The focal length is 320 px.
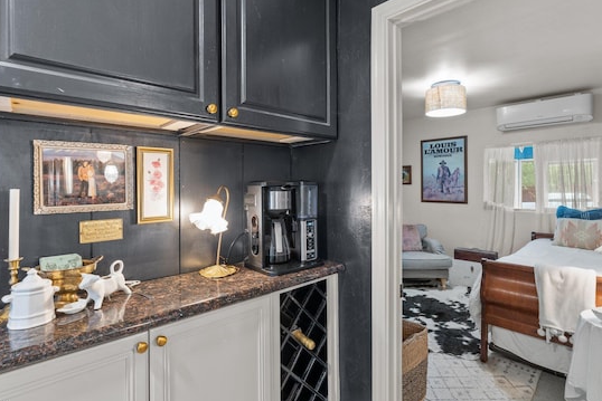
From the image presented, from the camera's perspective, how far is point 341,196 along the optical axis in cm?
160

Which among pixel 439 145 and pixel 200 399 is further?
pixel 439 145

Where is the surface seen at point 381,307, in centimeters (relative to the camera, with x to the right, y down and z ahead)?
(35, 47, 146)

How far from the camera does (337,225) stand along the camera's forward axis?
1629 mm

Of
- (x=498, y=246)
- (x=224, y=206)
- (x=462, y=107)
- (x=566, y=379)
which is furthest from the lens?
(x=498, y=246)

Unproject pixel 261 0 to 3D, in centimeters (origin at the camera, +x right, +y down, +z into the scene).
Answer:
(-16, -80, 124)

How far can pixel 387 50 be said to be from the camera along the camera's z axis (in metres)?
1.40

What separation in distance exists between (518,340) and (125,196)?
2.91 meters

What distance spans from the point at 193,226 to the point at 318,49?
3.31 ft

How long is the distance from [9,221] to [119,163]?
1.30 feet

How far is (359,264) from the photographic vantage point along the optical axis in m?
1.55

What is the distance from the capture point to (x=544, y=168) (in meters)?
4.39

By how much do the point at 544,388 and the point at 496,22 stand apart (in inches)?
100

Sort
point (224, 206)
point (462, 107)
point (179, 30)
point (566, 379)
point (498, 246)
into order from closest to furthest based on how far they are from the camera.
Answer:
point (179, 30)
point (224, 206)
point (566, 379)
point (462, 107)
point (498, 246)

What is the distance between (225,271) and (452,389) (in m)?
1.91

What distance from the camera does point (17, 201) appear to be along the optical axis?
0.95 m

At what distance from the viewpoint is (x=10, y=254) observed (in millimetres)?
934

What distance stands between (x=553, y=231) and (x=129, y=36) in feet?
17.2

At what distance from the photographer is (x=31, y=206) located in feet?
3.45

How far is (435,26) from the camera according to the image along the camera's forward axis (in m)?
2.27

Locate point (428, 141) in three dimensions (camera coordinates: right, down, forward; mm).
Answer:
(2122, -1006, 5455)

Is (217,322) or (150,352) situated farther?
(217,322)
